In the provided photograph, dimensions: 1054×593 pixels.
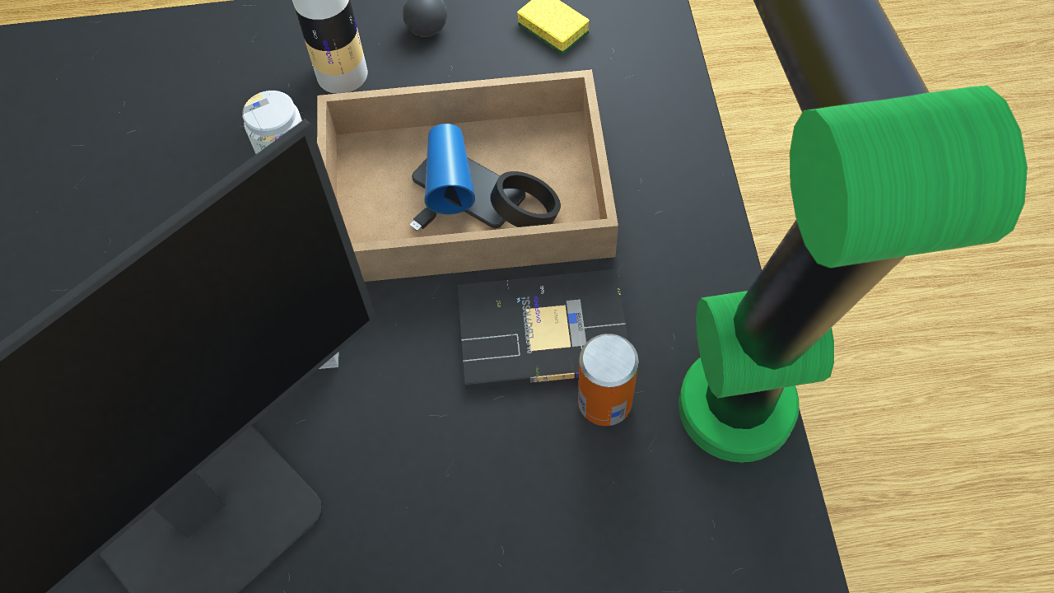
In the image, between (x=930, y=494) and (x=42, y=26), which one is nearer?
(x=42, y=26)

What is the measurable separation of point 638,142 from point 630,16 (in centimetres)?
24.4

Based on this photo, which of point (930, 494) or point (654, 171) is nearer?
point (654, 171)

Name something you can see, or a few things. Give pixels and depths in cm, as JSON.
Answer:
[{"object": "sponge", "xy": [553, 23], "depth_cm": 150.2}, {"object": "ball", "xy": [425, 16], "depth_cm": 148.2}]

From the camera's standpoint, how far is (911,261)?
2.070 m

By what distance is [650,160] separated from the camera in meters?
1.408

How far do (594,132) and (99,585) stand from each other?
81.7 centimetres

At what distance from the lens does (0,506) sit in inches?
33.51

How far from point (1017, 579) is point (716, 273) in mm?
909

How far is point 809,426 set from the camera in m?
1.900

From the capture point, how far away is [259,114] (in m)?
1.296

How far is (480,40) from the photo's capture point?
1.527 metres

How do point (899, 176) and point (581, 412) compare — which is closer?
point (899, 176)

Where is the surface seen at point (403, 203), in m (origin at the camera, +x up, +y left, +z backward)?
(0.128, 0.170, -1.381)

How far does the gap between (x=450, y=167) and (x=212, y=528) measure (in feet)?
1.756

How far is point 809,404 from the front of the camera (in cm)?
192.2

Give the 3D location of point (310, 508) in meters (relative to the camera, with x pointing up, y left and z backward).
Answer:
(-0.245, 0.251, -1.165)

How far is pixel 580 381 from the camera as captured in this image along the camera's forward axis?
1.151m
